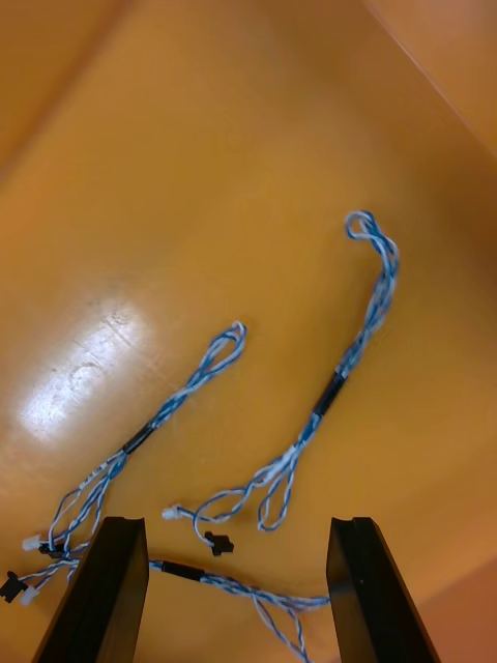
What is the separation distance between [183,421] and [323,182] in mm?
114

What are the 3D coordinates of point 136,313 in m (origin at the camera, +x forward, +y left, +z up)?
(0.171, 0.043, 0.007)

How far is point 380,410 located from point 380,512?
0.049 m

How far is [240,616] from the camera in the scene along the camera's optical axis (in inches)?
8.03

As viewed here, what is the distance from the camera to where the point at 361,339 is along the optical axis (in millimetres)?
162

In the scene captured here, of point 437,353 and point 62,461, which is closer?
point 437,353

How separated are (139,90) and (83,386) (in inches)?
4.83

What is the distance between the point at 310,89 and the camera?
0.473ft

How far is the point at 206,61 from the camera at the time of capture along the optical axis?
0.146 metres

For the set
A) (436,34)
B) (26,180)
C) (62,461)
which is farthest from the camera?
(62,461)

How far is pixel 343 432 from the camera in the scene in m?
0.174

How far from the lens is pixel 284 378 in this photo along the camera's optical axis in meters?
0.171

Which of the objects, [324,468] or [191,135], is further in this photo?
[324,468]

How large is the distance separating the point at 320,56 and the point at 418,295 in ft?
0.307

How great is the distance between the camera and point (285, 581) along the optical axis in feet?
0.641

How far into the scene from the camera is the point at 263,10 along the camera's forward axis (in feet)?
0.459

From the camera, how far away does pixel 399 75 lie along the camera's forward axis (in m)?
0.140

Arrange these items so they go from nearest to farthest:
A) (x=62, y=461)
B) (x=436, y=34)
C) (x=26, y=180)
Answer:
(x=436, y=34) < (x=26, y=180) < (x=62, y=461)

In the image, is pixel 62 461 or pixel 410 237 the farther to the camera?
pixel 62 461

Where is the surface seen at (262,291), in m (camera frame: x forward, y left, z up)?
(0.163, -0.009, 0.016)

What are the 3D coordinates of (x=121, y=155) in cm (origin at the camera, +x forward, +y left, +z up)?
(15.7, 4.6, 6.8)

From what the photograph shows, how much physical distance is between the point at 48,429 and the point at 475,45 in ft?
0.741

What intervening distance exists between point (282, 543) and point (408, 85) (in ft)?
0.641
